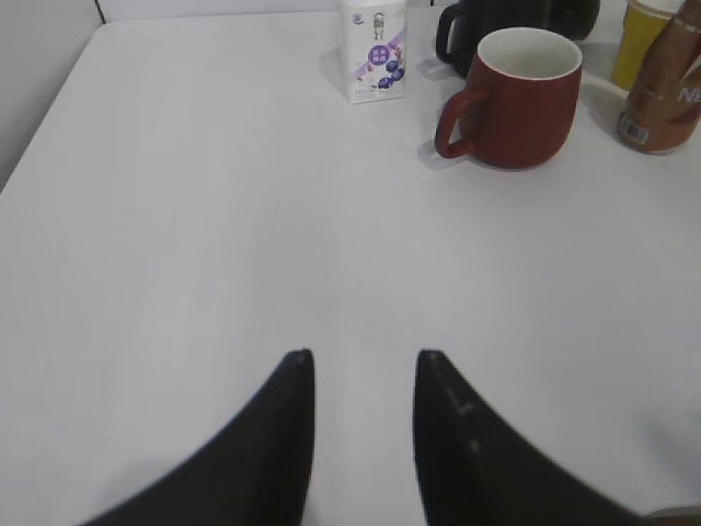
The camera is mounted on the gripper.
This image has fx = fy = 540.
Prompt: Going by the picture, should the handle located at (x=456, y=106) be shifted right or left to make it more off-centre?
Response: right

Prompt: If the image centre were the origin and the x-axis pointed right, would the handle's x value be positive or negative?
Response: positive

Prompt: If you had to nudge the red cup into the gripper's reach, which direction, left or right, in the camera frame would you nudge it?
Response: left

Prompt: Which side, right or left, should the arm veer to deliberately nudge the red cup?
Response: right

